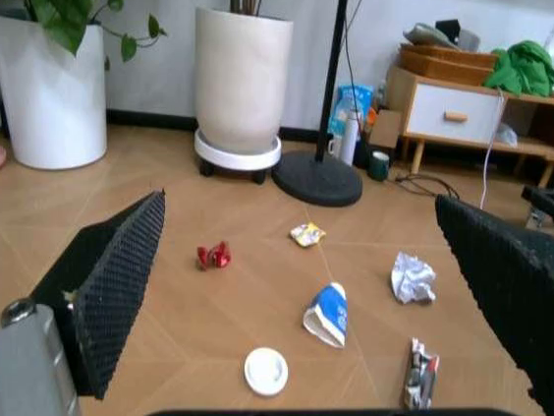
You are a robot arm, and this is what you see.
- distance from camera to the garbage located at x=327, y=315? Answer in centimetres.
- 77.2 centimetres.
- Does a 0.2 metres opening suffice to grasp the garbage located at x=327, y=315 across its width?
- Yep.
